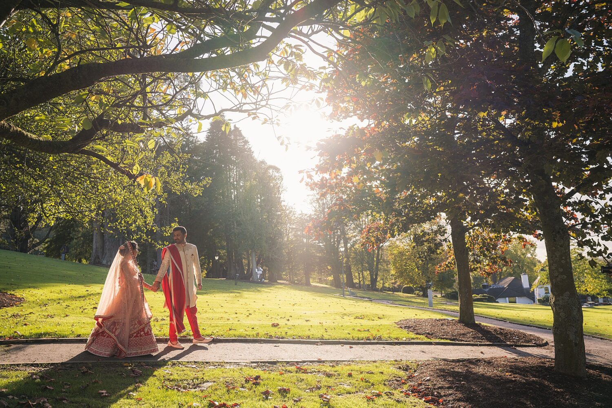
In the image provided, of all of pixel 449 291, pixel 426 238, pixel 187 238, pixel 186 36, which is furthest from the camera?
pixel 449 291

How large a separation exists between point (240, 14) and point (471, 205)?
5.73 meters

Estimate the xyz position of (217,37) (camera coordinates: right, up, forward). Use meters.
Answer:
(-0.99, 1.85, 4.18)

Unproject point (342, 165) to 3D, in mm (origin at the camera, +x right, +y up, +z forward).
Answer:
(844, 911, 8781)

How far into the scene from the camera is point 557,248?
7250 millimetres

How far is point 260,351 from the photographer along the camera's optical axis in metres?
8.30

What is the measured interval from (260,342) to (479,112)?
23.6 feet

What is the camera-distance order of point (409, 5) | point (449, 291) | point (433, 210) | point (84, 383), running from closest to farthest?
point (409, 5) → point (84, 383) → point (433, 210) → point (449, 291)

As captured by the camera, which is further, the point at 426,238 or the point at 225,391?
the point at 426,238

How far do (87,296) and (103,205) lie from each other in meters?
4.65

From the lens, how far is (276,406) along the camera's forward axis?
480 centimetres

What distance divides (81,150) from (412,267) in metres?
38.1

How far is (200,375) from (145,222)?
12540 millimetres

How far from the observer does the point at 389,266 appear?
6606 centimetres

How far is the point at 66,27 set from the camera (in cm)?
664

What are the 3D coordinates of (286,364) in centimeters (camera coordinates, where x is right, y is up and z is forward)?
(-37, -309, 723)

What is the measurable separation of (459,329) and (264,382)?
911cm

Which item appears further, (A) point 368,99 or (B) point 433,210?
(B) point 433,210

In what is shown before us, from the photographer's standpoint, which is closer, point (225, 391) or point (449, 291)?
point (225, 391)

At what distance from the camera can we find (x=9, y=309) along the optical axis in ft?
37.3

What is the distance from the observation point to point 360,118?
9055 mm

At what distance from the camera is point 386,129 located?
8.09 meters

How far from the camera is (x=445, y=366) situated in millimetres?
7367
